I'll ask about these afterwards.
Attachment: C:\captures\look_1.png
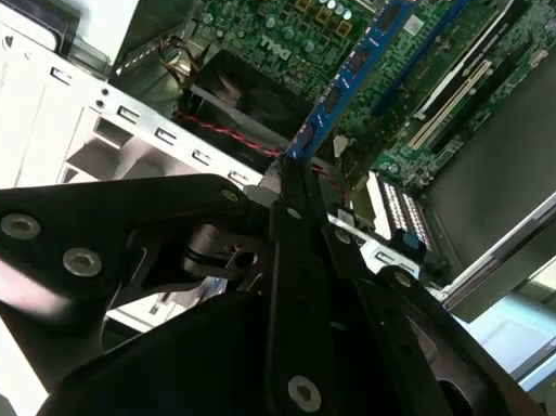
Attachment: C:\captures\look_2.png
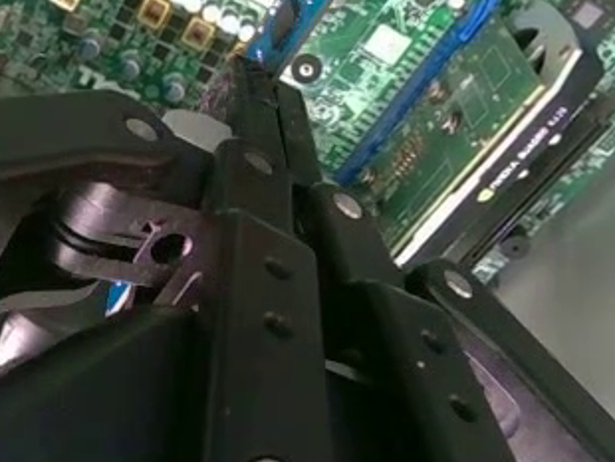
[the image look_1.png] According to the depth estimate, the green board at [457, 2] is 12 inches from the camera.
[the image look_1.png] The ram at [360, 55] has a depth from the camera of 7 inches.
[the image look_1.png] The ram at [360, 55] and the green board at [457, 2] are 8 inches apart.
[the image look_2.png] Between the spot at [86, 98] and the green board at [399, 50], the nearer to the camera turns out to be the spot at [86, 98].
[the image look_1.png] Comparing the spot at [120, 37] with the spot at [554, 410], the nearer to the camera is the spot at [120, 37].
